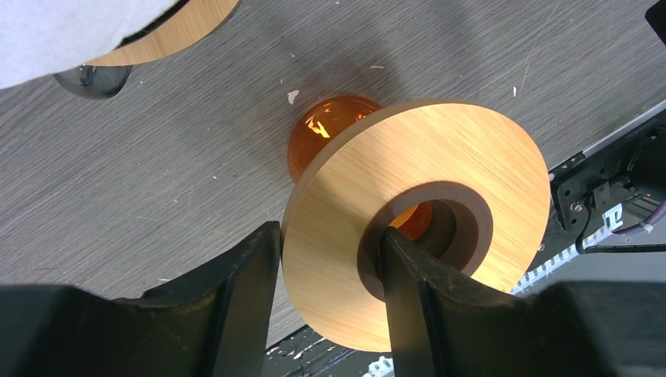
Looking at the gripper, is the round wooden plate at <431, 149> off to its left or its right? right
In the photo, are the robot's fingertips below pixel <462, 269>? no
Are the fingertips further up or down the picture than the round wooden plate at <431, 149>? down
